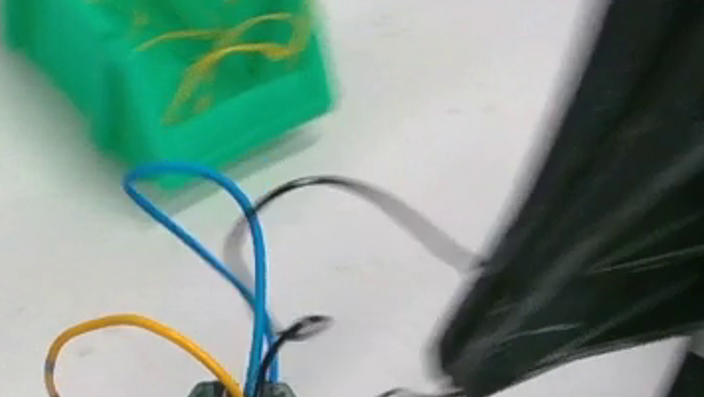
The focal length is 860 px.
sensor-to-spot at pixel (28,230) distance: 409 millimeters
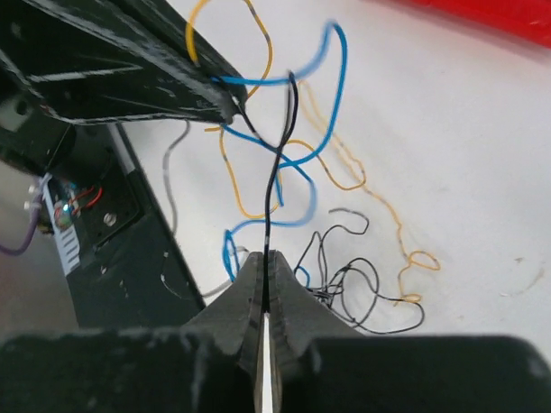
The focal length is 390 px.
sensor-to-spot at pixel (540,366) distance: 31 millimeters
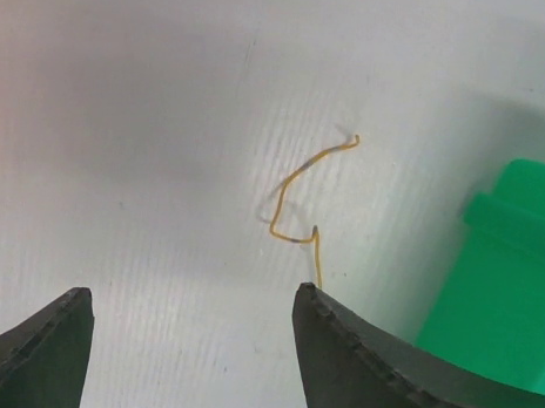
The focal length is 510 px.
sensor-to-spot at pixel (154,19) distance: 199 millimeters
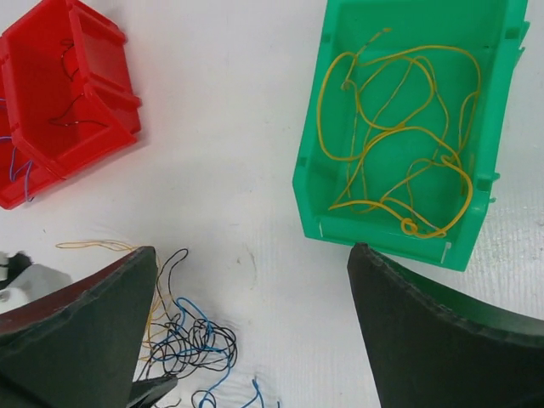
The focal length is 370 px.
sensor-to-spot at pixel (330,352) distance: 324 millimeters
